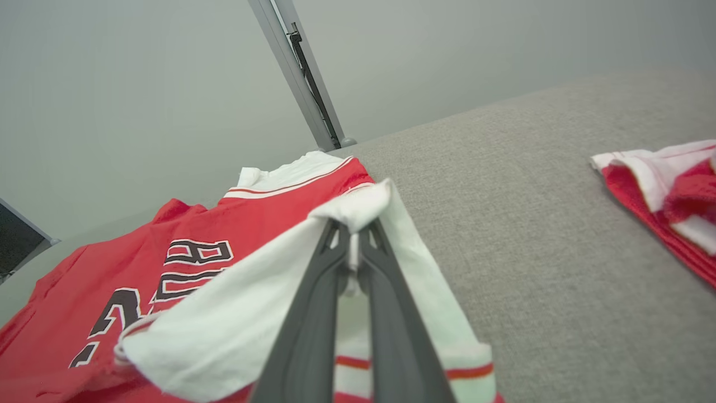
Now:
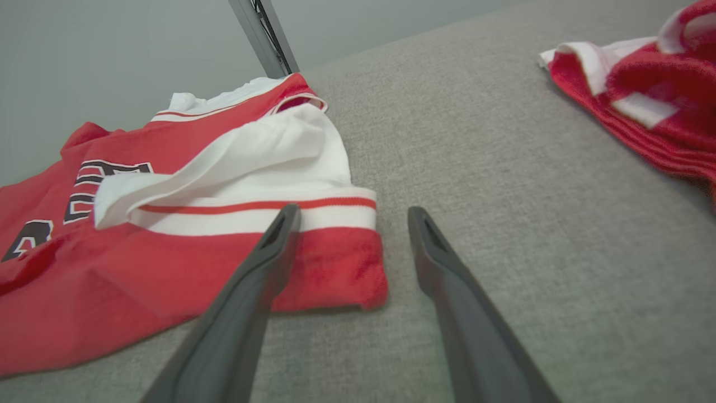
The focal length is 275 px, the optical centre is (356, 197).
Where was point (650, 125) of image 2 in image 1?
[710, 251]
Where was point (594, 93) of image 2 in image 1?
[652, 210]
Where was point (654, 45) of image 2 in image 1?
[708, 164]
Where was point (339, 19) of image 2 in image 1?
[382, 88]
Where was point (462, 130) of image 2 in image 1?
[523, 237]
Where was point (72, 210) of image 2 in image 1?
[164, 289]
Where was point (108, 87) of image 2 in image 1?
[175, 147]
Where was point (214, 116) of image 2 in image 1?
[282, 195]
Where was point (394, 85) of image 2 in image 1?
[449, 177]
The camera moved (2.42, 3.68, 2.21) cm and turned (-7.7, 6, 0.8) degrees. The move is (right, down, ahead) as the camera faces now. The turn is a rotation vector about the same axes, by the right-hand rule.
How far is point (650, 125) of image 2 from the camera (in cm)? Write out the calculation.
Match in image 1: (710, 251)
Lens distortion: too large to triangulate
Depth ≈ 11.0 cm
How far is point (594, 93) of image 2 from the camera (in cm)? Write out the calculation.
Match in image 1: (652, 210)
Lens distortion: too large to triangulate
Depth ≈ 13.2 cm
